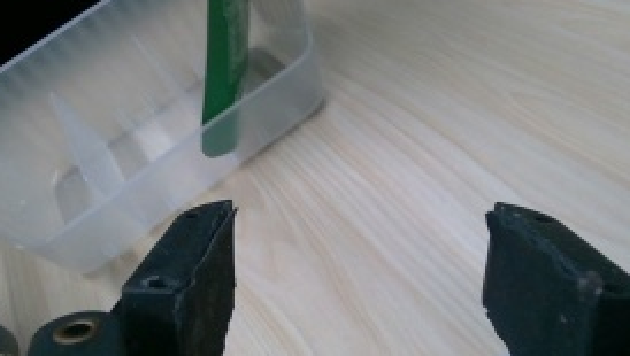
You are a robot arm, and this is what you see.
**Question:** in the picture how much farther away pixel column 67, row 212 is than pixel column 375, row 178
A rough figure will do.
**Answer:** 3in, approximately.

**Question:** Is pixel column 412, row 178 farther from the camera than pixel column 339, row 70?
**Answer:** Nope.

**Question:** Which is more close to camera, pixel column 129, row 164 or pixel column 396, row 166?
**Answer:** Pixel column 396, row 166, it seems.

